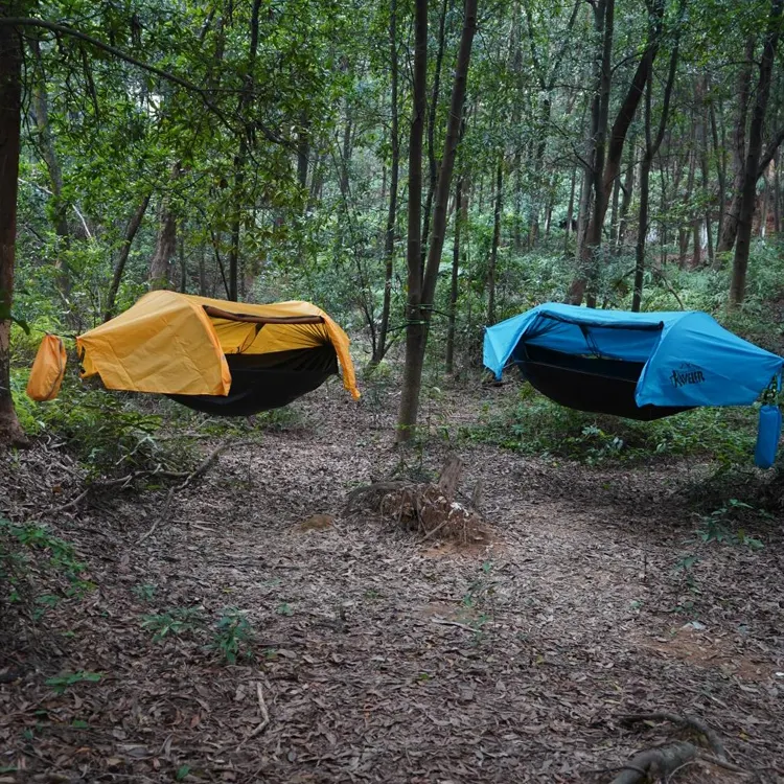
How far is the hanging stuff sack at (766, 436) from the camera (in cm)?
419.1
